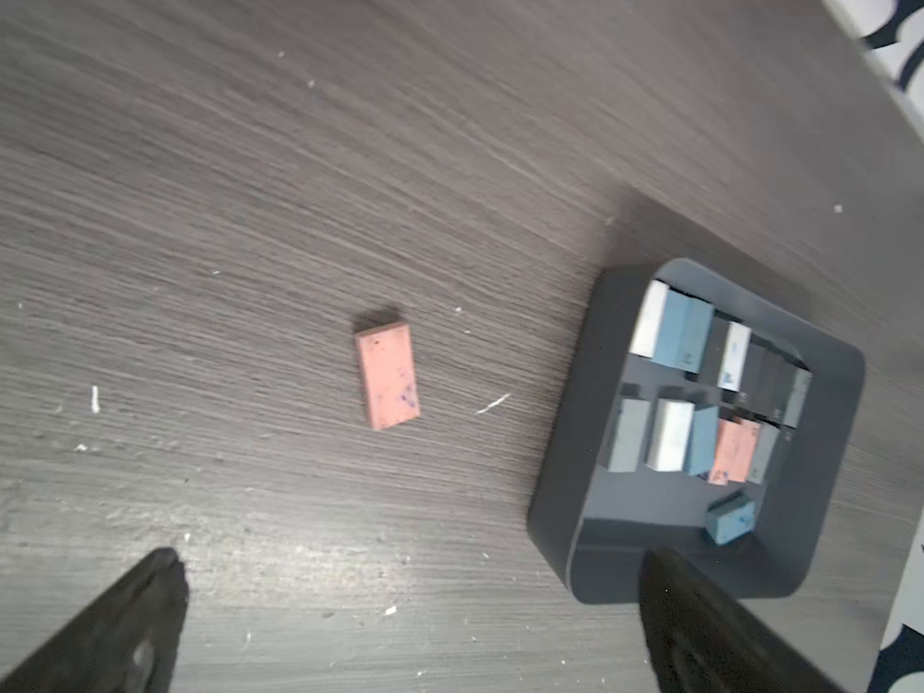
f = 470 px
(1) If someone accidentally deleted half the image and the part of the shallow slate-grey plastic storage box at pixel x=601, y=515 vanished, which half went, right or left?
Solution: right
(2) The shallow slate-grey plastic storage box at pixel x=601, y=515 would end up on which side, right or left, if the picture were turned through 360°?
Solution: right
